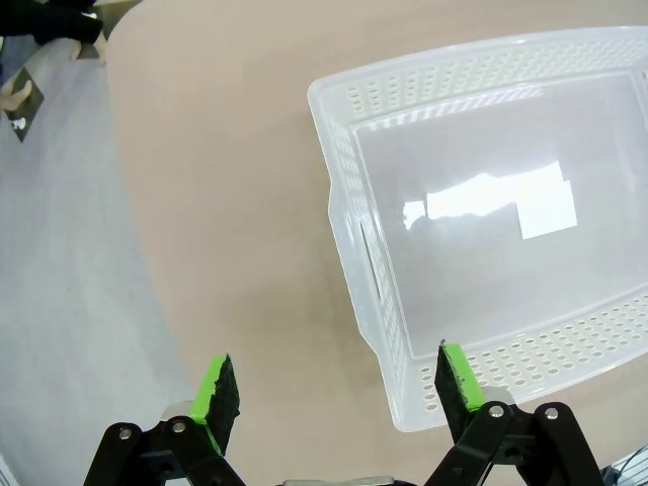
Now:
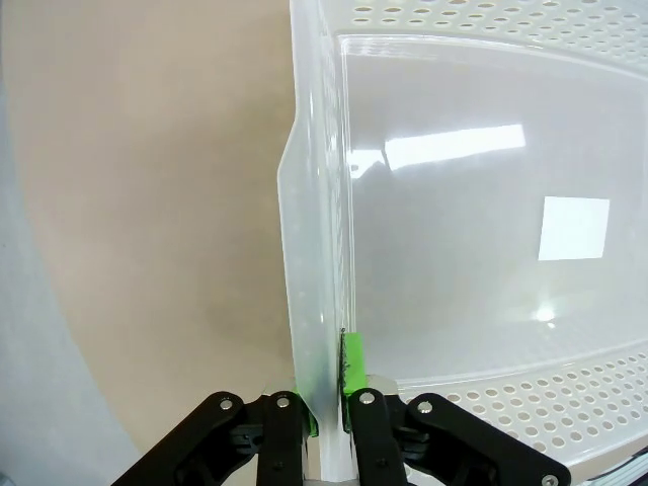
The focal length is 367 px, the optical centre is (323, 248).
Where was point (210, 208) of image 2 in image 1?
[282, 235]
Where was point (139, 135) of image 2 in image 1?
[233, 187]
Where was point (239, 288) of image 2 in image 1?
[302, 289]
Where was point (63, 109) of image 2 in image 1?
[174, 168]
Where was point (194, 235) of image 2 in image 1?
[272, 254]
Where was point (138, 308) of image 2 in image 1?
[228, 307]
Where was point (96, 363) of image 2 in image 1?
[188, 354]
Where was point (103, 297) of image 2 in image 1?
[201, 300]
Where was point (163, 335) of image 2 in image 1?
[245, 327]
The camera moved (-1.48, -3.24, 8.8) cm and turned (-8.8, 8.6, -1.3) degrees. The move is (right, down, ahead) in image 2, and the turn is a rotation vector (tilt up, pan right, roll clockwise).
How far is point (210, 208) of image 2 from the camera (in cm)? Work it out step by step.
In image 1: (282, 235)
Lens distortion: small
Corrected for the turn = (282, 235) rotated by (8.8, -8.6, 1.3) degrees = (224, 175)
Parallax in y = 175 − 208 = -33 px
Pixels from centre = 175 − 248 = -73 px
Depth = (focal length × move down − pixels from centre × move ahead) ÷ parallax = (367 × (-3.24) − (-73) × 8.8) ÷ (-33) = (-1189.08 − (-642.4)) ÷ (-33) = -546.68 ÷ (-33) = 16.6 cm
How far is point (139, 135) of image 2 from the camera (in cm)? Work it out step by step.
In image 1: (233, 187)
Lens distortion: too large to triangulate
Depth by eye ≈ 16.4 cm
